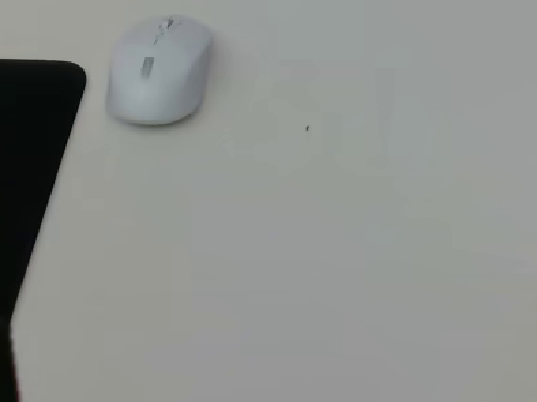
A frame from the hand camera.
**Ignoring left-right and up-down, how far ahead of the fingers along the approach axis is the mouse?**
35.8 cm

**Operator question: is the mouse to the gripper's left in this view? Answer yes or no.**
yes

